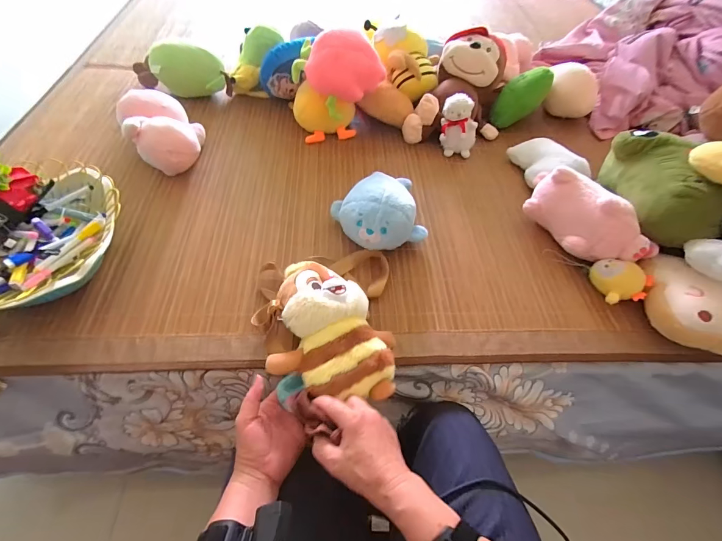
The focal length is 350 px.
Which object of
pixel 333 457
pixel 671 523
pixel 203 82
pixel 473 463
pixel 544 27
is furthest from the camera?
pixel 544 27

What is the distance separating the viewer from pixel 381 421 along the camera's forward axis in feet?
1.333

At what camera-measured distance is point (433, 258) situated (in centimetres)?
67.2

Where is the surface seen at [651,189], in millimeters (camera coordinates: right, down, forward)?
(532, -149, 644)

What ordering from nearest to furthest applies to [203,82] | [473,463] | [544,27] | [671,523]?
[473,463] → [203,82] → [671,523] → [544,27]

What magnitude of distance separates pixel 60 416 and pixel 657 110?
1489mm

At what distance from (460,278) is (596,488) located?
1.068m

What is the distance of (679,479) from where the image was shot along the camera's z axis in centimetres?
101.2

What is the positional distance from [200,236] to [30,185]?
0.253 meters

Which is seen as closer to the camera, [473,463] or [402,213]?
[473,463]

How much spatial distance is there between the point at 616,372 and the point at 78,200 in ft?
3.139

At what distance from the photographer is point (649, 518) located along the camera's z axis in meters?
1.066

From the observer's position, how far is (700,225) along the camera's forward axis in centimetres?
60.3

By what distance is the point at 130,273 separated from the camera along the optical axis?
0.607m

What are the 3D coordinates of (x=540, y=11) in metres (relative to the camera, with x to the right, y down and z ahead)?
(0.765, -1.103, 1.497)

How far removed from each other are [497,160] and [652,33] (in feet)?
2.218

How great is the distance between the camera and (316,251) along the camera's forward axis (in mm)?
662

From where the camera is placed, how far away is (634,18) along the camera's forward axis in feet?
3.702

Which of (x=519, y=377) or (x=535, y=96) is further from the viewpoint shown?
(x=535, y=96)

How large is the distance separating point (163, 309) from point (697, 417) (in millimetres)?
995

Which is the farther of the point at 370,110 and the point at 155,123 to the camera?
the point at 370,110

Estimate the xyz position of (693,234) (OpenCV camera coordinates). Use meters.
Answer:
(0.576, -0.063, 0.610)

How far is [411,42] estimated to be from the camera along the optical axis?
916 mm
